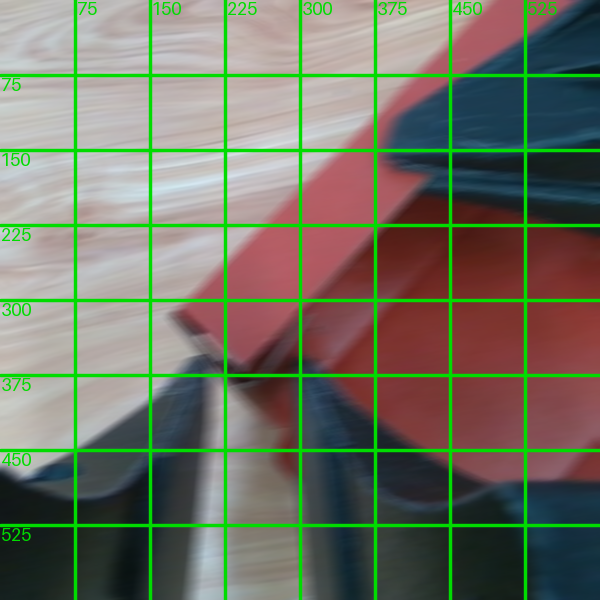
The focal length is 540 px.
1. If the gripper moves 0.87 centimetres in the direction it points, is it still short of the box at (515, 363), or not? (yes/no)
yes
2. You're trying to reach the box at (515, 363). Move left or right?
right
